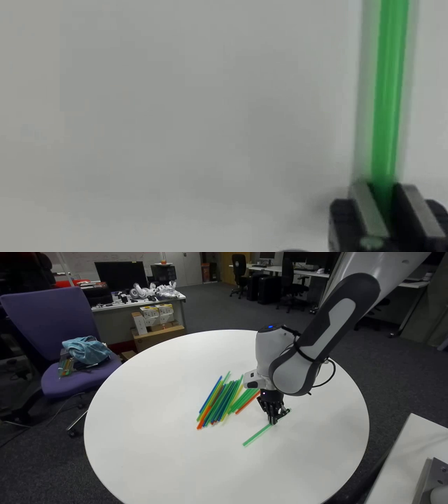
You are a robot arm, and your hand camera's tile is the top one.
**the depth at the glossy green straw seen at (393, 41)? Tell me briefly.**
The z-distance from the camera to the glossy green straw seen at (393, 41) is 151 mm.

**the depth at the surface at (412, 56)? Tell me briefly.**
The z-distance from the camera to the surface at (412, 56) is 153 mm.

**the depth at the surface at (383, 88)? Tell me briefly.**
The z-distance from the camera to the surface at (383, 88) is 154 mm.

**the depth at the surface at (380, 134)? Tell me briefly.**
The z-distance from the camera to the surface at (380, 134) is 157 mm.

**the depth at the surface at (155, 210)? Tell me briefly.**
The z-distance from the camera to the surface at (155, 210) is 161 mm.

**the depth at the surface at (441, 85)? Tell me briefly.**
The z-distance from the camera to the surface at (441, 85) is 155 mm.

